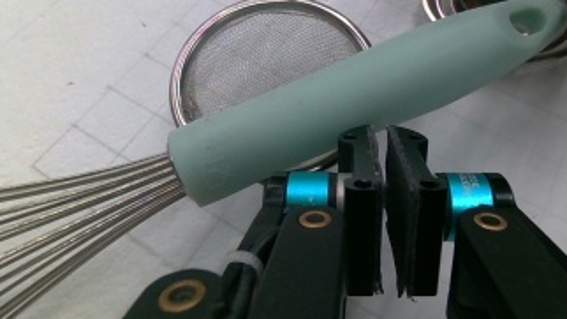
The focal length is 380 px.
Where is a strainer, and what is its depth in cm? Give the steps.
Location: (277, 36)
Opposite edges: (172, 78), (334, 9)
Size in pixels = √((334 - 172)² + (78 - 9)²) = 176 px
Actual size ≈ 6.1 cm
Distance from the camera = focal length × actual size / size in pixels = 380 × 6.1 / 176 = 13.2 cm
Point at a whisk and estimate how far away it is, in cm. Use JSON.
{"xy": [60, 217], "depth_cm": 13.0}
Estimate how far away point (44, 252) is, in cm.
12.5
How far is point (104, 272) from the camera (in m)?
0.122
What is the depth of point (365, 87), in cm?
9.3
